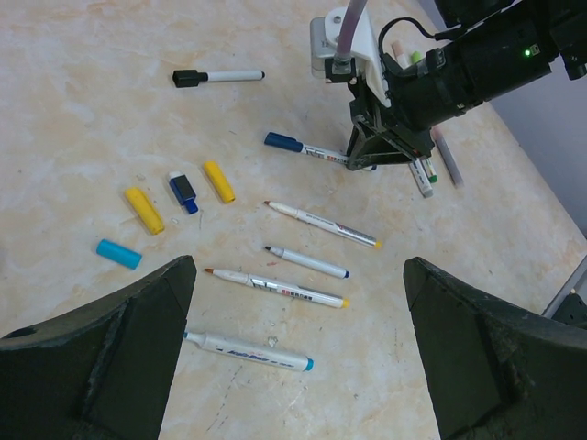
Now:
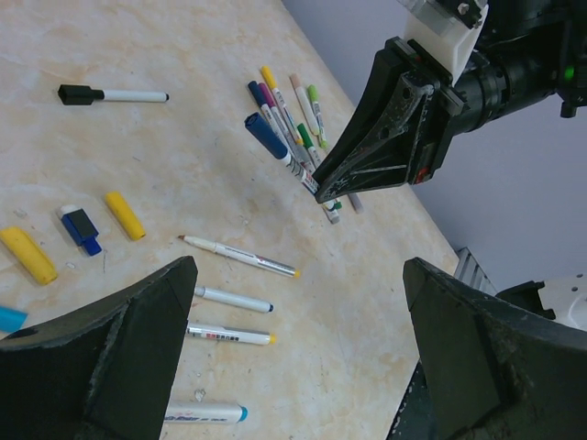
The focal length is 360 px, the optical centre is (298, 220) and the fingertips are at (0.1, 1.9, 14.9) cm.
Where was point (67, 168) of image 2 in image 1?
[176, 141]
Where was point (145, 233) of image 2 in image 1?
[235, 197]
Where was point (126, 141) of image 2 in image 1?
[224, 117]
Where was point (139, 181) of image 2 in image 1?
[234, 152]
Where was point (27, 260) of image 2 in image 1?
[143, 214]
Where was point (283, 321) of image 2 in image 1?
[359, 288]
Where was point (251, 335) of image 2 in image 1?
[324, 296]
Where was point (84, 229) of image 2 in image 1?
[185, 192]
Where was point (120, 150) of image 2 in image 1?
[219, 125]
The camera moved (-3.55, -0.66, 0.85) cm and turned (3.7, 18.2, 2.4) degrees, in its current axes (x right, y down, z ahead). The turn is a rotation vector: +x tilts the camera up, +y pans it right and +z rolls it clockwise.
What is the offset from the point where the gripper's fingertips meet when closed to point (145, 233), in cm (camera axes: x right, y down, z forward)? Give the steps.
In image 1: (235, 197)
Lens distortion: small
Without the rotation = (235, 197) rotated by (-3.7, -18.2, -2.4) degrees = (105, 225)
Shift in x = 105 - 145 = -40 px
Pixels from centre = 105 - 298 = -193 px
Depth = (focal length * move right - pixels from centre * move ahead) / shift = (360 * (-3.55) - (-193) * 0.85) / (-40) = (-1278 - (-164.05)) / (-40) = -1113.95 / (-40) = 27.8 cm
Right of the camera = (x - centre x) * depth / focal length = (145 - 298) * 27.8 / 360 = -11.8 cm
Down from the camera = (y - centre y) * depth / focal length = (233 - 220) * 27.8 / 360 = 1.0 cm
From the fingertips = (right, down, depth) - fingertips = (-11.8, 1.0, 27.8) - (0.1, 1.9, 14.9) = (-11.9, -0.9, 12.9) cm
Between the fingers? no
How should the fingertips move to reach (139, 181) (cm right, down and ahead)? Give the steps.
In image 1: (234, 152)
Lens distortion: small
Without the rotation = (234, 152) rotated by (-3.7, -18.2, -2.4) degrees = (103, 175)
Shift in x = 103 - 139 = -36 px
Pixels from centre = 103 - 298 = -195 px
Depth = (focal length * move right - pixels from centre * move ahead) / shift = (360 * (-3.55) - (-195) * 0.85) / (-36) = (-1278 - (-165.75)) / (-36) = -1112.25 / (-36) = 30.9 cm
Right of the camera = (x - centre x) * depth / focal length = (139 - 298) * 30.9 / 360 = -13.6 cm
Down from the camera = (y - centre y) * depth / focal length = (181 - 220) * 30.9 / 360 = -3.3 cm
From the fingertips = (right, down, depth) - fingertips = (-13.6, -3.3, 30.9) - (0.1, 1.9, 14.9) = (-13.7, -5.2, 16.0) cm
Between the fingers? no
